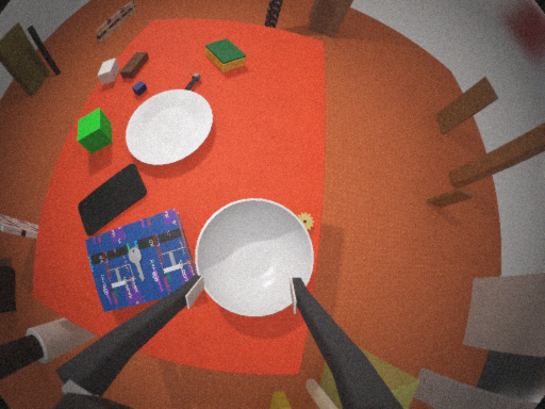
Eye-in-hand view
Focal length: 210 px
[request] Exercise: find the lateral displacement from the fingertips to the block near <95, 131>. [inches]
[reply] Left: 12.4 inches.
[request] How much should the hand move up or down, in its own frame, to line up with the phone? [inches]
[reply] Up: 2.2 inches.
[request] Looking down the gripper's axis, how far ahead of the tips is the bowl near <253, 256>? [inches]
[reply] 7.6 inches.
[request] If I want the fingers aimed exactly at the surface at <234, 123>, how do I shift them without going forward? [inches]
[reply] Left: 2.3 inches / up: 7.9 inches.
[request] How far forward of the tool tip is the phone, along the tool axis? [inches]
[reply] 6.4 inches.
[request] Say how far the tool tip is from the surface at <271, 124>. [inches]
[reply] 13.7 inches.
